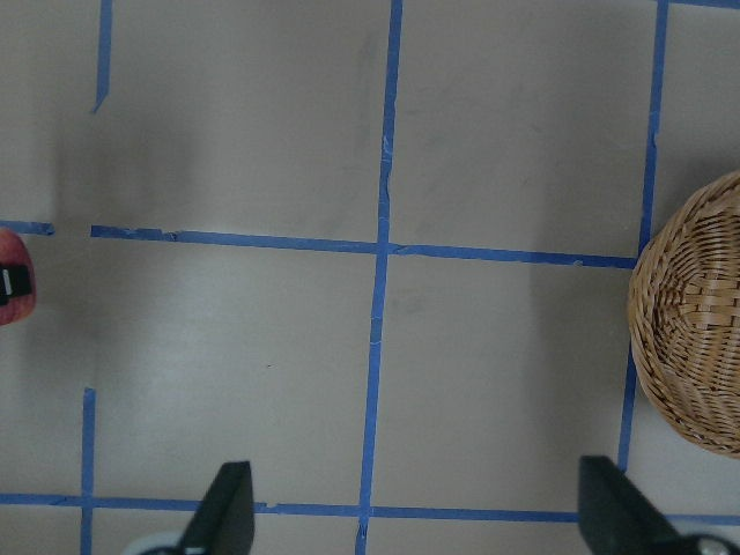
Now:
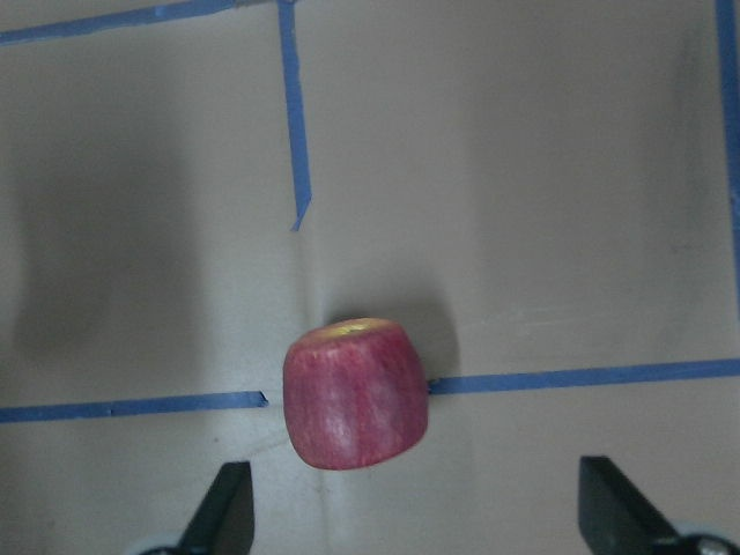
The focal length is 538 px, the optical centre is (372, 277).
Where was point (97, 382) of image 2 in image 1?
out of view
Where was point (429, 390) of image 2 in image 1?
[173, 238]
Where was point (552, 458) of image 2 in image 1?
[249, 293]
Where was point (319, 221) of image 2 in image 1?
[111, 109]
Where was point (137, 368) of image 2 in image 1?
out of view
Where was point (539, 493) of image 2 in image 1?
[238, 316]
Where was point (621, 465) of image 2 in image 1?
[293, 303]
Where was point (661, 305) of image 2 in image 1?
[331, 202]
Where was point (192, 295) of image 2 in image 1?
[9, 147]
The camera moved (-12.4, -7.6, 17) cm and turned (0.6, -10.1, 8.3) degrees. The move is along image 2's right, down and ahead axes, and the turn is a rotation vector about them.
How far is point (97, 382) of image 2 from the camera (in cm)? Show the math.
Same point in image 1: out of view, so can't triangulate
Estimated depth ≈ 34.0 cm
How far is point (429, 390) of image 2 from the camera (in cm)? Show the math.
Same point in image 1: (173, 238)
Lens distortion: small
Without the rotation = (173, 238) rotated by (-0.6, 10.1, -8.3) degrees = (272, 266)
Shift in x = 272 - 429 = -157 px
Pixels from centre = 272 - 372 = -100 px
Depth = (focal length × move right - pixels from centre × move ahead) / shift = (538 × (-12.4) - (-100) × 17) / (-157) = (-6671.2 - (-1700)) / (-157) = -4971.2 / (-157) = 31.7 cm
